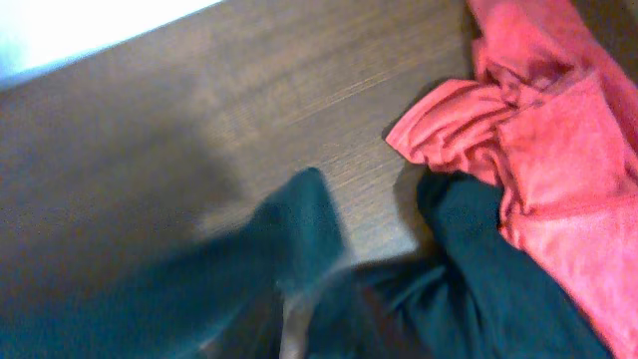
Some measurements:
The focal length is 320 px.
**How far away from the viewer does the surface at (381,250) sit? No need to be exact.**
around 302 mm

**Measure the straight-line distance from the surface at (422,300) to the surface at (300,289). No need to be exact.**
around 104 mm

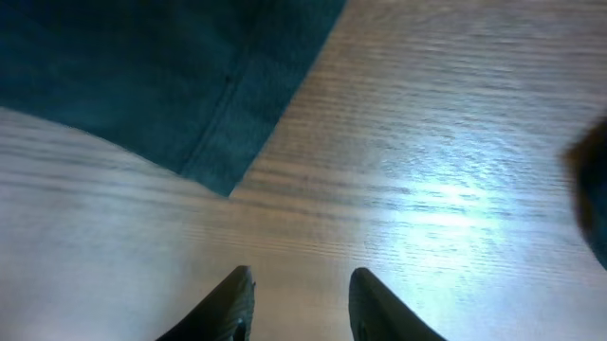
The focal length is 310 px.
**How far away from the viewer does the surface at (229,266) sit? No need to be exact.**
around 178 mm

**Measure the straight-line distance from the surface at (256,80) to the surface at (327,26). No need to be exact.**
around 32 mm

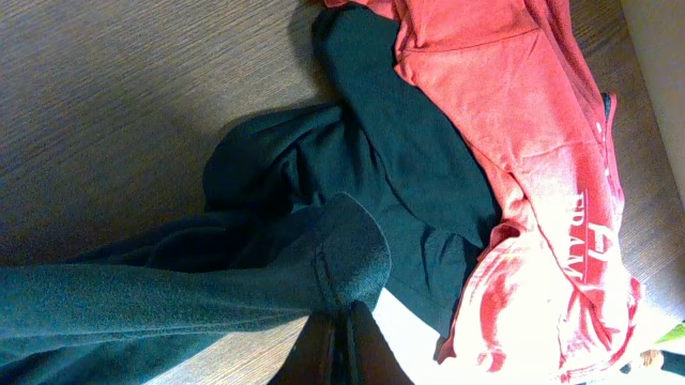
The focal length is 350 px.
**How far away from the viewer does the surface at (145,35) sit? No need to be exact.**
around 282 mm

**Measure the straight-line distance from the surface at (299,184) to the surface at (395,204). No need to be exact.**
around 103 mm

